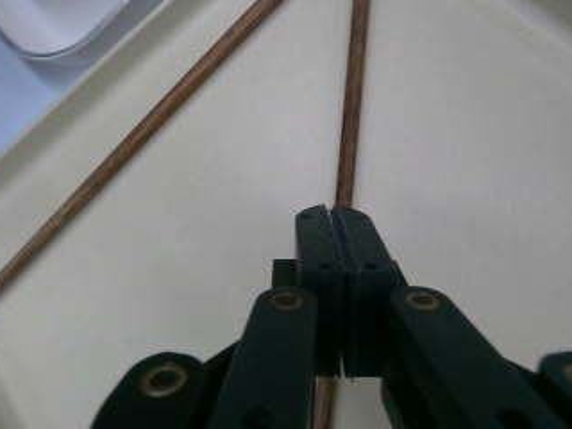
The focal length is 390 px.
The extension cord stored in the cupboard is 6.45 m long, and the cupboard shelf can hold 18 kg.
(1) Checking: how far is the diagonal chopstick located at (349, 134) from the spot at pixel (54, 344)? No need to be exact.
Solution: I get 14 centimetres.
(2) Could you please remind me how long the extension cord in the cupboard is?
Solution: The extension cord in the cupboard is 6.45 m long.
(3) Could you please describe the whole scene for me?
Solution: A black gripper with brass-coloured rings at its joints is held over a pale, off-white surface with a raised edge. Two thin brown sticks lie on the surface, one running diagonally on the left and the other passing beneath the gripper. Part of a white object with a rounded corner shows at the upper left, on a bluish surface.
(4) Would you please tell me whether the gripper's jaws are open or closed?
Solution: The gripper's jaws are closed, with their tips pressed together.
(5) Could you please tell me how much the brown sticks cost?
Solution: I can't tell the price of the brown sticks from this photo.
